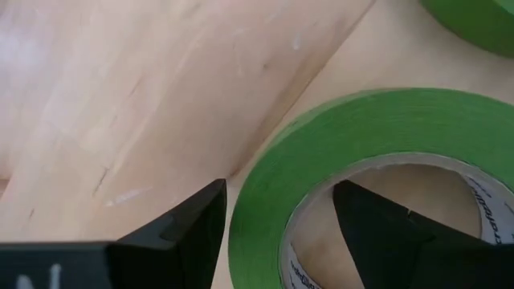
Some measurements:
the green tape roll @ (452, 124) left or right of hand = right
